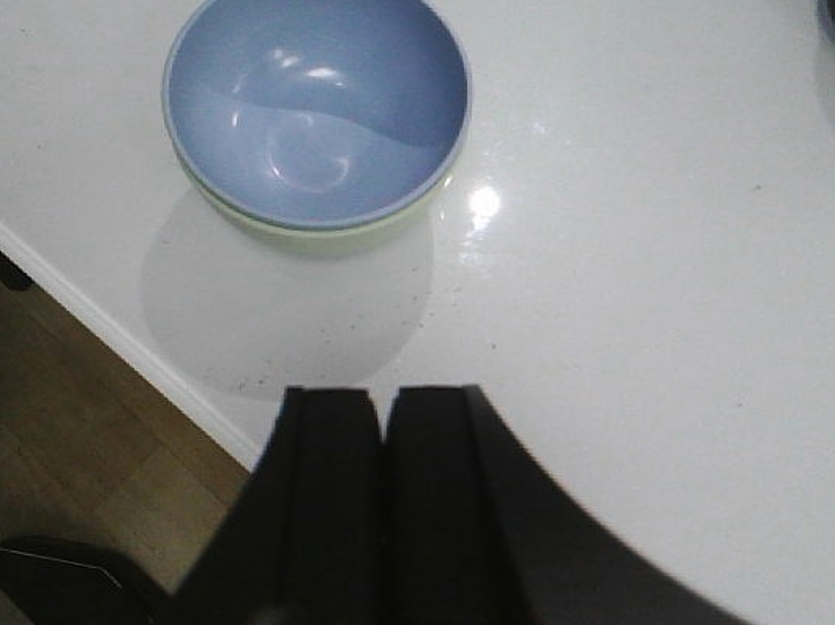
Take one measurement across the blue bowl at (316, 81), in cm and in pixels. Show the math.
Actual span ~ 13.4 cm
Opposite edges: (164, 109), (467, 84)
Span in pixels = sqrt((467 - 164)**2 + (109 - 84)**2) = 304 px
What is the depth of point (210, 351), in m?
0.36
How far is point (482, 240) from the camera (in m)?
0.39
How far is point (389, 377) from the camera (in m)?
0.35
